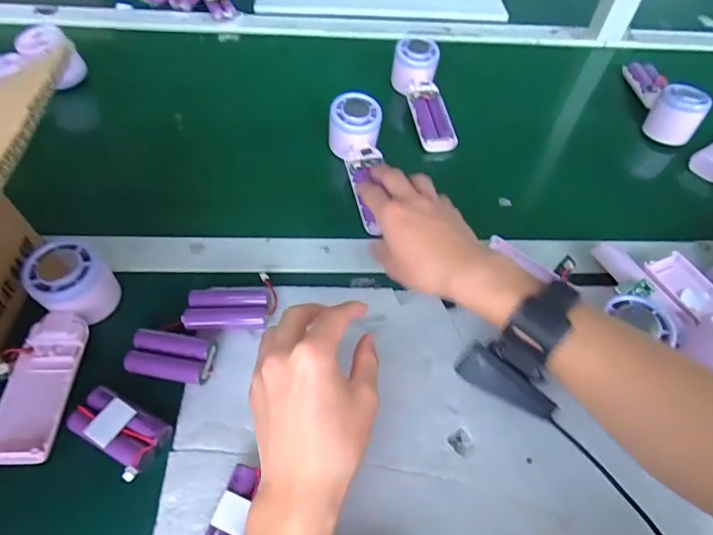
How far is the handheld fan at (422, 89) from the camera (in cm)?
58.3
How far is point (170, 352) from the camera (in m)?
0.362
